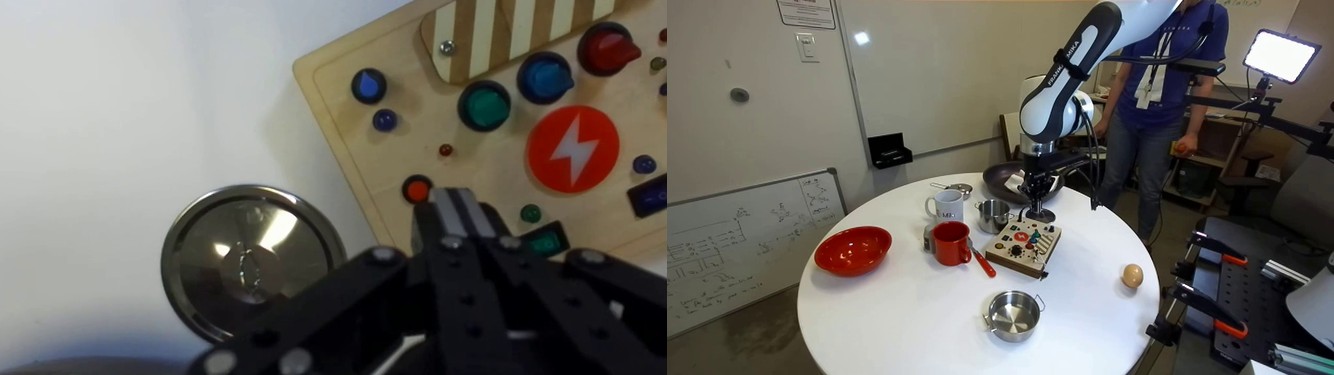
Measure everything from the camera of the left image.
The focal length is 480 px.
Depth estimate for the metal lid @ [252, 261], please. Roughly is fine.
Approximately 26 cm.
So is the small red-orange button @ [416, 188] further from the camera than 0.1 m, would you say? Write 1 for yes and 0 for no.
1
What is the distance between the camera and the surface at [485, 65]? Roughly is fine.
19 cm, roughly.
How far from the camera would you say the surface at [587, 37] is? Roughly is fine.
The depth is 19 cm.
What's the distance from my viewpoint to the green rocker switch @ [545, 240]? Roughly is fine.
The camera is 21 cm from the green rocker switch @ [545, 240].
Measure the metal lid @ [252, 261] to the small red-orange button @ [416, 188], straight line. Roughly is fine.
Looks like 10 cm.
